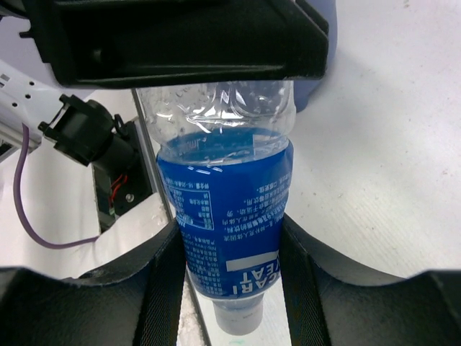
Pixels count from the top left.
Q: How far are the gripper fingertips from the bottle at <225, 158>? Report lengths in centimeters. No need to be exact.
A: Distance is 5 cm.
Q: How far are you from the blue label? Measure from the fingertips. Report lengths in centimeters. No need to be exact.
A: The gap is 4 cm.
